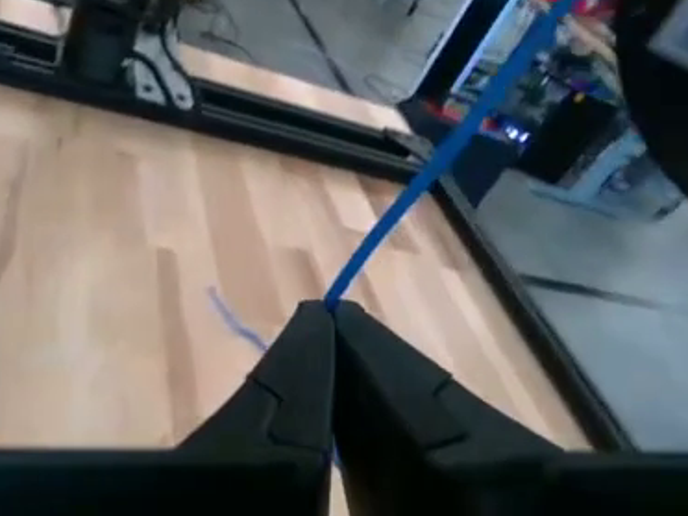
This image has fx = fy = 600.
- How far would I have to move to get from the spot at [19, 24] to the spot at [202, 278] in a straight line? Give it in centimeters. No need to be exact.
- Roughly 29 cm
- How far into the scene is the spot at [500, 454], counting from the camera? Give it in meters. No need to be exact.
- Roughly 0.06 m
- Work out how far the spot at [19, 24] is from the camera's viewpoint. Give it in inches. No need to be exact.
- Roughly 18 in
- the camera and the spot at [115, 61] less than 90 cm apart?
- Yep
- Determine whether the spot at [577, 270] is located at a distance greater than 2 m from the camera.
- Yep
